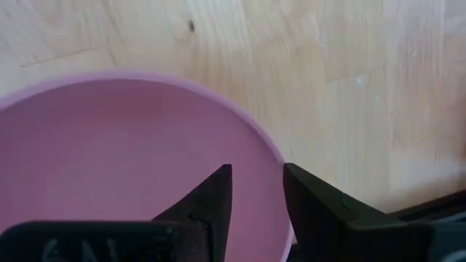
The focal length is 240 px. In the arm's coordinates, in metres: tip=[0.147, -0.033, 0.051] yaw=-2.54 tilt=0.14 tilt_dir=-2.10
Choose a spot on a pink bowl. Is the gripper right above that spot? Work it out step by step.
Pink bowl: pixel (131, 152)
Going straight down, the gripper lands at: (237, 133)
Error right in the image ≈ -0.072 m
Error up in the image ≈ -0.009 m
Image right, in the arm's axes = (cos(yaw), sin(yaw)) = (cos(-2.54), sin(-2.54)) = (-0.824, -0.566)
Image up, in the arm's axes = (-sin(yaw), cos(yaw)) = (0.566, -0.824)
Move = error right × image right + error up × image up = -0.072 × (-0.824, -0.566) + (-0.009) × (0.566, -0.824) = (0.054, 0.048) m
Target = tip + move = (0.147, -0.033) + (0.054, 0.048) = (0.201, 0.015) m
Length of the move = √(0.054² + 0.048²) = 0.072 m
Lined up (within 0.02 m)? 0.072 ≥ 0.02, so no
